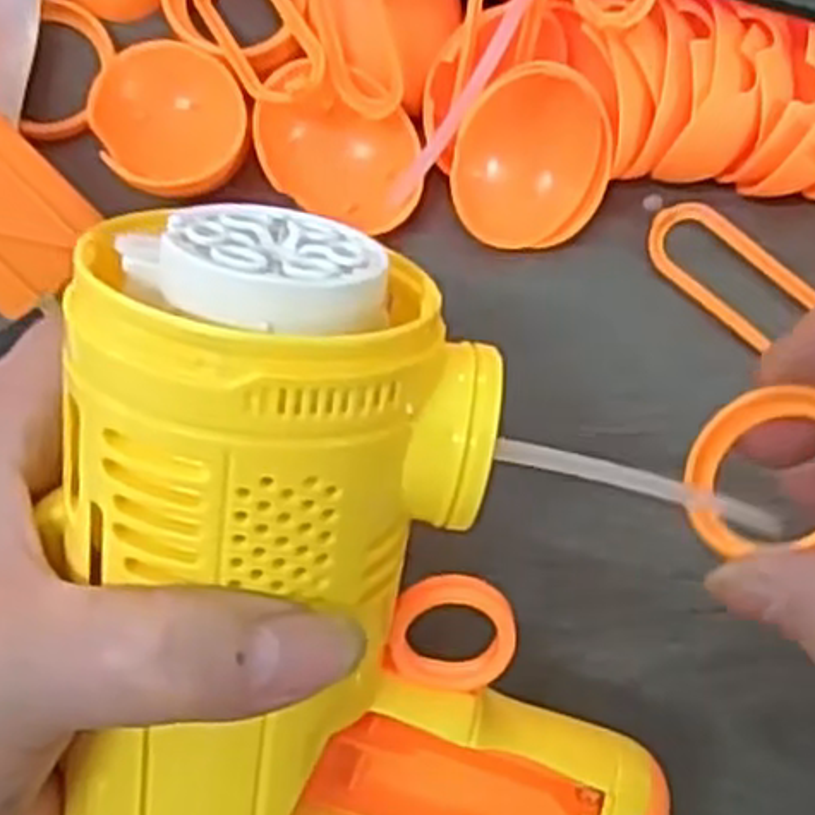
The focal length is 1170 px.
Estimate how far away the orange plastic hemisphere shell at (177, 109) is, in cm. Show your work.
Edges: (87, 117), (248, 117)
Real size ≈ 3.9 cm
Size in the image = 248 - 87 = 161 px
Depth = focal length * real size / size in the image = 1170 * 3.9 / 161 = 28.3 cm
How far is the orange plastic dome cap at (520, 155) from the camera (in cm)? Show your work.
Edges: (530, 62), (530, 251)
Real size ≈ 4.6 cm
Size in the image = 251 - 62 = 189 px
Depth = focal length * real size / size in the image = 1170 * 4.6 / 189 = 28.5 cm
